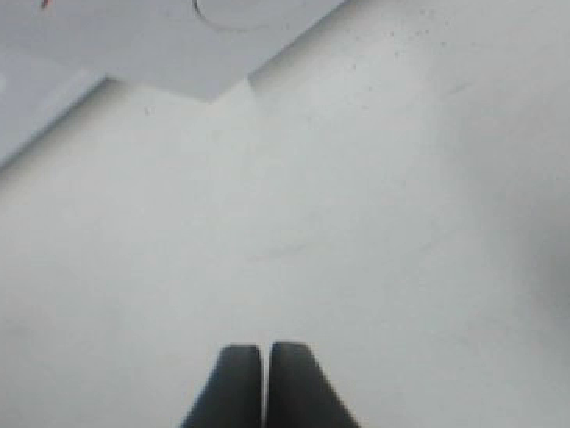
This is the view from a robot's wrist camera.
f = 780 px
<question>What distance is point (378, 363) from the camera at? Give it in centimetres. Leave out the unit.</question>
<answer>21.0</answer>
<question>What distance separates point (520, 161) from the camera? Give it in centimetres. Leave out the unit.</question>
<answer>19.3</answer>
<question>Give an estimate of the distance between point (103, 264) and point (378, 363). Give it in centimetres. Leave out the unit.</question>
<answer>11.0</answer>
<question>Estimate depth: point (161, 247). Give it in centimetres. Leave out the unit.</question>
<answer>25.8</answer>
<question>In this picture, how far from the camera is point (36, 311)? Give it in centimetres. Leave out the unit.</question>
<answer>29.0</answer>
